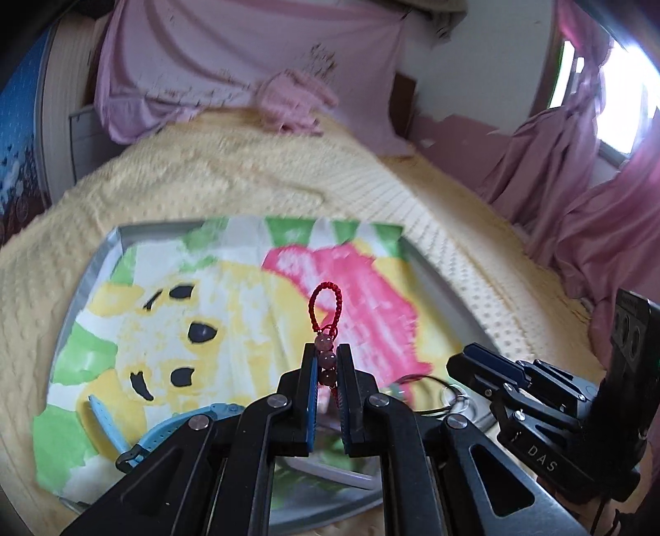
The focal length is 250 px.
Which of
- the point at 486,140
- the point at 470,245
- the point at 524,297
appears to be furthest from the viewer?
the point at 486,140

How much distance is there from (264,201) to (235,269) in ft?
0.556

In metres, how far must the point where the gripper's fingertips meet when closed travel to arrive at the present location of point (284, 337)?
0.074

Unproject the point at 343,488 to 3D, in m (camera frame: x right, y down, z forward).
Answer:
(0.010, 0.122, 0.118)

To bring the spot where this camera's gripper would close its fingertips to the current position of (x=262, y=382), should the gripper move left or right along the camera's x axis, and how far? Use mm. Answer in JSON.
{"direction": "left", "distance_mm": 43}

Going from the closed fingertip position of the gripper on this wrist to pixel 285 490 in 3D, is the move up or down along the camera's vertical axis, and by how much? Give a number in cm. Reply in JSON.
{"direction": "down", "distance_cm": 8.2}

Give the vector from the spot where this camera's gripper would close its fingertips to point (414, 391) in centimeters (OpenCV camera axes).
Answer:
(7.2, 5.0, 5.6)

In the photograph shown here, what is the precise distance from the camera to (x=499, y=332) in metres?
0.268

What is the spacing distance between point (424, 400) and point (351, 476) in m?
0.103

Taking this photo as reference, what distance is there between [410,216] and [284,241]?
0.942 feet

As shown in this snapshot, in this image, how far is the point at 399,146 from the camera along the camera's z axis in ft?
3.938

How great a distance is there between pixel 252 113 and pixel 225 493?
112.8 centimetres

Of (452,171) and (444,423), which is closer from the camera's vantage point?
(444,423)

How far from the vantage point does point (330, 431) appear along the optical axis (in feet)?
0.427

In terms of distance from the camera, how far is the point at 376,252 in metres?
0.305

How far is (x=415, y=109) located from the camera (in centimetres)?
132.2

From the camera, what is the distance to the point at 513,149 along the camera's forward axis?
70.4 cm

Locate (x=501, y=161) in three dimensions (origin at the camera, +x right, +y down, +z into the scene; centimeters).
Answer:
(77.2, -55.5, 81.5)

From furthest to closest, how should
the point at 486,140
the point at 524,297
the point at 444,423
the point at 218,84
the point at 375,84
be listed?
the point at 375,84 → the point at 486,140 → the point at 218,84 → the point at 524,297 → the point at 444,423

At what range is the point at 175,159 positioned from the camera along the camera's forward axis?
0.417 metres

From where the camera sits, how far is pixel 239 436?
0.060m

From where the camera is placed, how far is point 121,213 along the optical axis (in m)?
0.220

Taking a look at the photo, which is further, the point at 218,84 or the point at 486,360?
the point at 218,84

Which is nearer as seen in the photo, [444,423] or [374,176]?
[444,423]

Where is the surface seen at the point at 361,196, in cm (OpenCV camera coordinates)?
(6.7, -17.3, 45.7)

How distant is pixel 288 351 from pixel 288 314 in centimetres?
3.8

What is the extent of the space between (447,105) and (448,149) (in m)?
0.306
